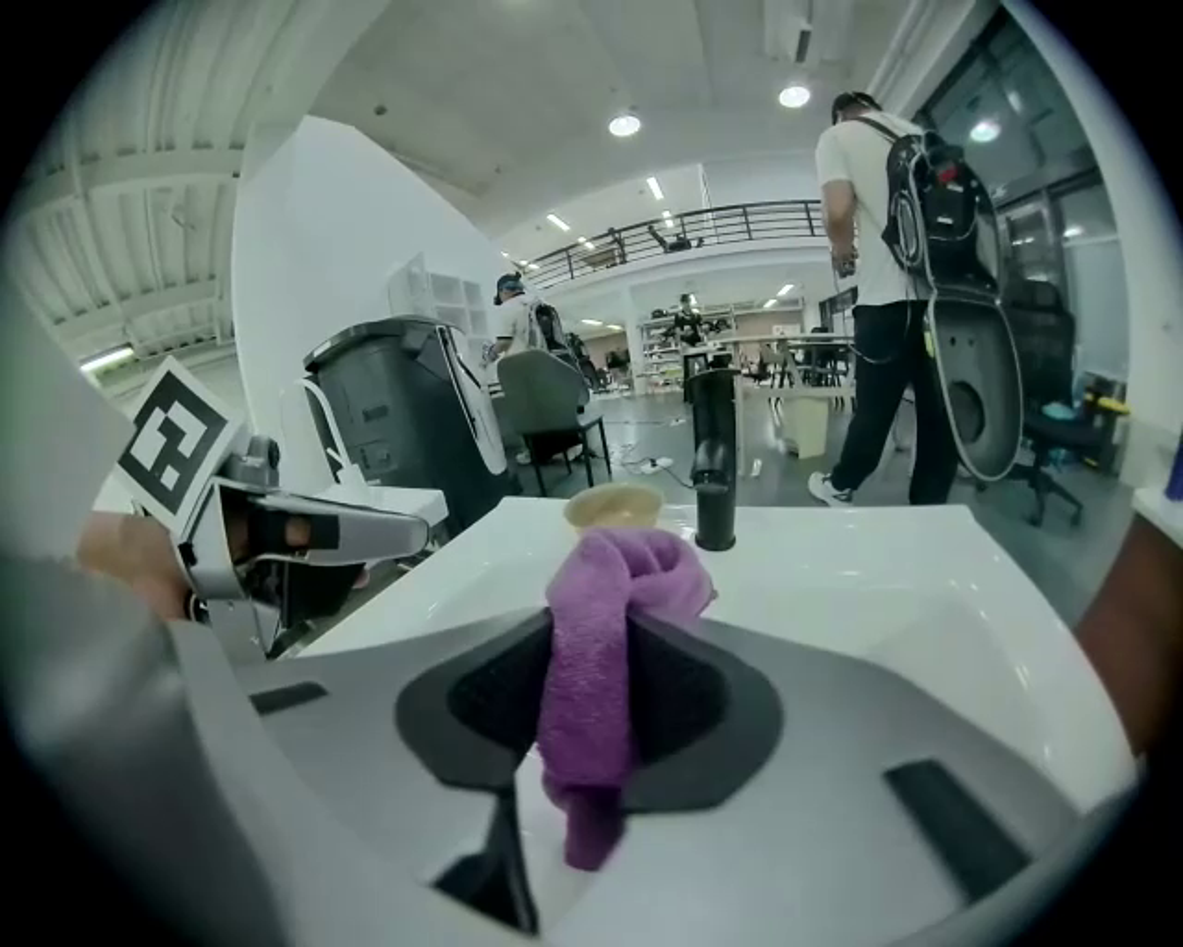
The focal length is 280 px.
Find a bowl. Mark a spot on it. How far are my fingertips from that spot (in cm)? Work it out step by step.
Where the fingertips would meet: at (573, 600), depth ≈ 10.7 cm
Bowl: at (612, 505), depth ≈ 36.2 cm
Forward = object depth - fingertip depth = 36.2 - 10.7 = 25.5 cm
Right of the fingertips ≈ 3.5 cm
Down from the fingertips ≈ -0.5 cm
Distance = √(forward² + right² + down²) = √(25.5² + 3.5² + (-0.5)²) = 25.7 cm
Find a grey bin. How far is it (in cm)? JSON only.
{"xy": [398, 415], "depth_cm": 83.8}
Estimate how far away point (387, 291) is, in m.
1.650
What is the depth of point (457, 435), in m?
1.070
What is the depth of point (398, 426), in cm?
84.3
